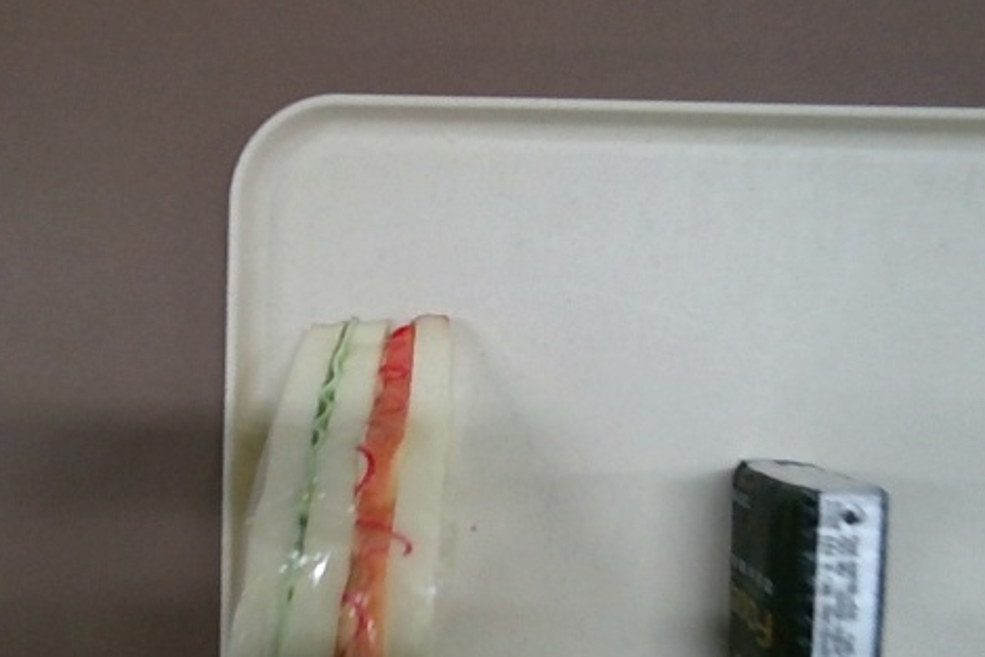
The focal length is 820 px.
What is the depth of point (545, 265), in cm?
26.6
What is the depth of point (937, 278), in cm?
25.6
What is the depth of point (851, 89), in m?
0.255
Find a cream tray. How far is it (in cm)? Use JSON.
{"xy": [683, 263], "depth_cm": 26.2}
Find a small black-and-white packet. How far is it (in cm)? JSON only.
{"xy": [809, 605], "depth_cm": 21.9}
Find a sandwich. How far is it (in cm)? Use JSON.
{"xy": [347, 578], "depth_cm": 20.3}
